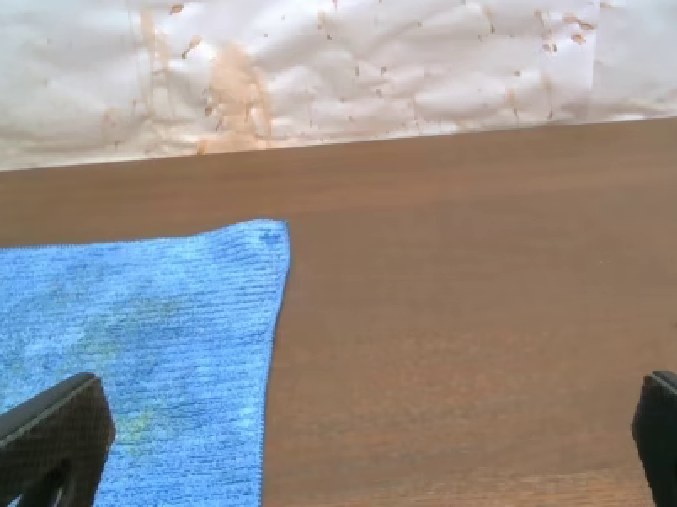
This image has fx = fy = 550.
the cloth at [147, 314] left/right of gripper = left
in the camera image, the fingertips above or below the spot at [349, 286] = below
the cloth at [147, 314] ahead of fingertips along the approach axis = 0.222 m
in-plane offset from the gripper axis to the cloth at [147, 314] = 0.161 m to the left, 0.160 m down
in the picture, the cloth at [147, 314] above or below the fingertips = above
